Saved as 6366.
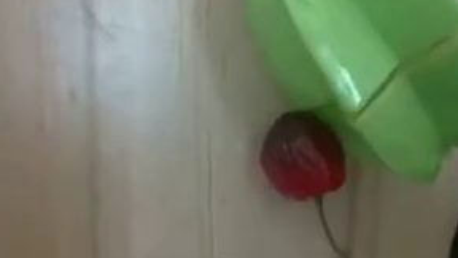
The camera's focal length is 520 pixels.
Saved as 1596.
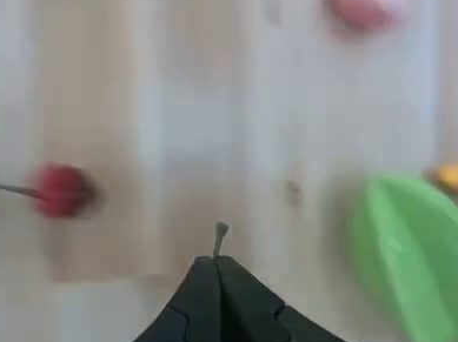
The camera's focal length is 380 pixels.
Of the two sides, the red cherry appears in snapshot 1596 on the left.
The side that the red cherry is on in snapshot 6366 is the right.
